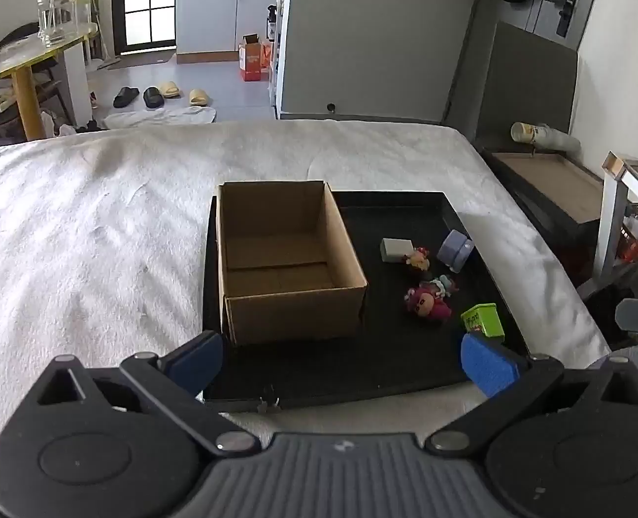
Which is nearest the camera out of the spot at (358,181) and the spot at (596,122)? spot at (358,181)
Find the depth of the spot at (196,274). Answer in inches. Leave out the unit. 20.3
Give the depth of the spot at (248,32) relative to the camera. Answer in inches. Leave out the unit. 98.8
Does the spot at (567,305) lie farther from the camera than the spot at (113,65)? no
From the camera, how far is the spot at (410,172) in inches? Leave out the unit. 30.5
